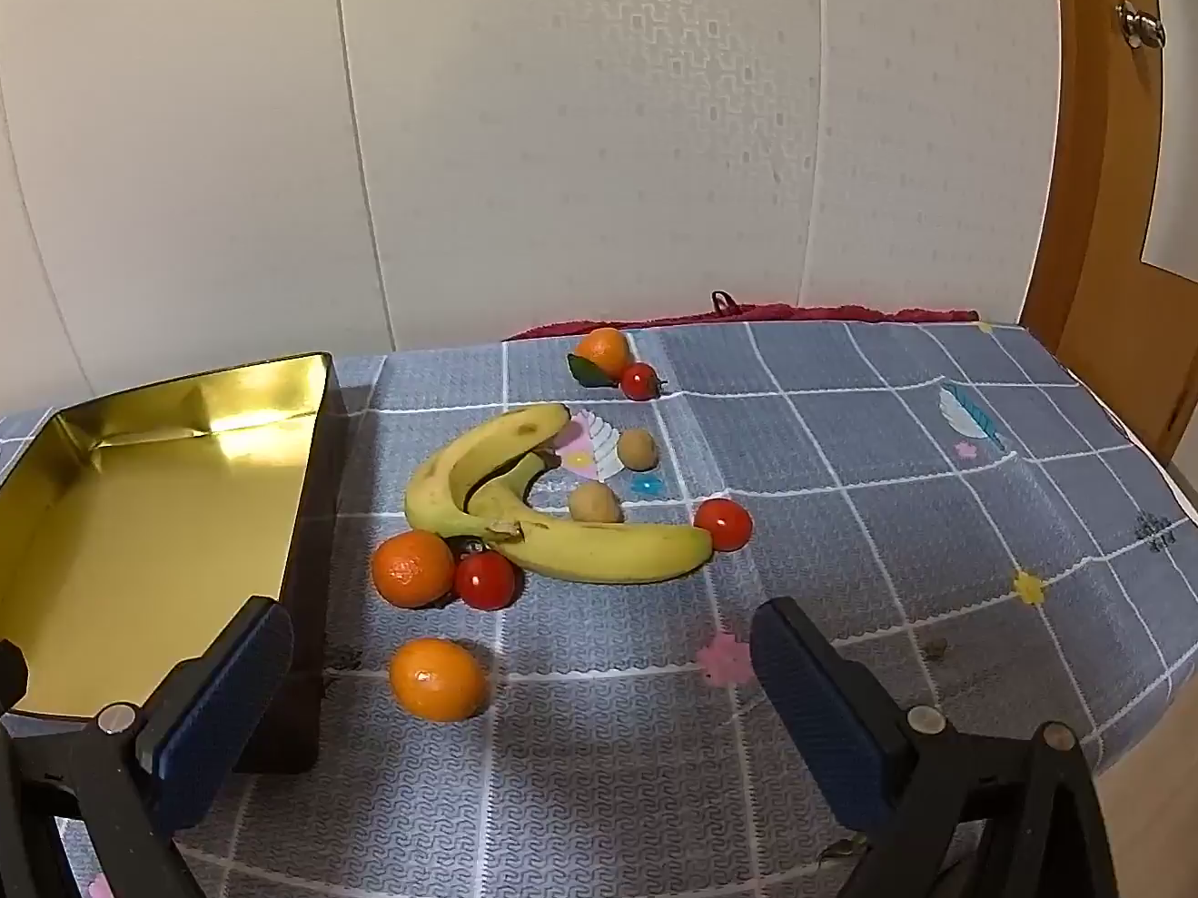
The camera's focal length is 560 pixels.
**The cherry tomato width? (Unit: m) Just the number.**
0.031

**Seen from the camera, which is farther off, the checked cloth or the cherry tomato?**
checked cloth

